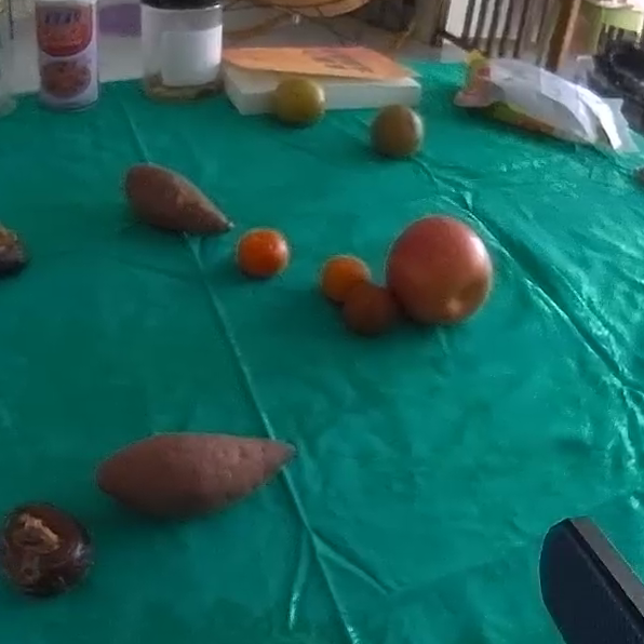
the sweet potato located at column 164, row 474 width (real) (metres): 0.04
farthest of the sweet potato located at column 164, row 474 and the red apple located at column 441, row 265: red apple
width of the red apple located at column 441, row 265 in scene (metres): 0.06
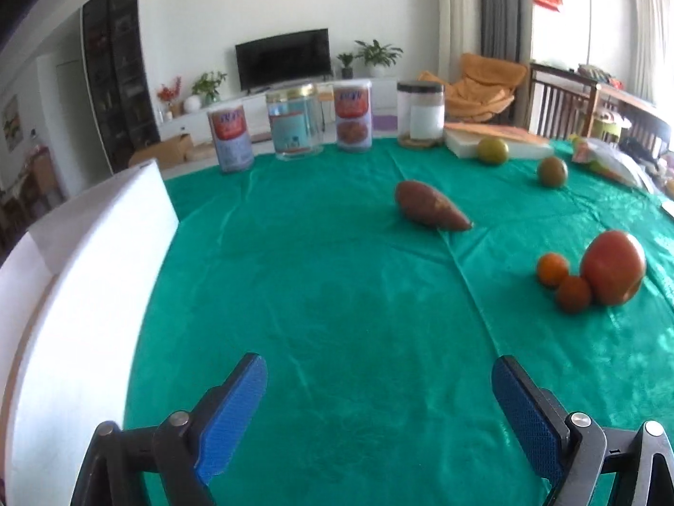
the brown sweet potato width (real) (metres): 0.04
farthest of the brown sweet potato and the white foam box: white foam box
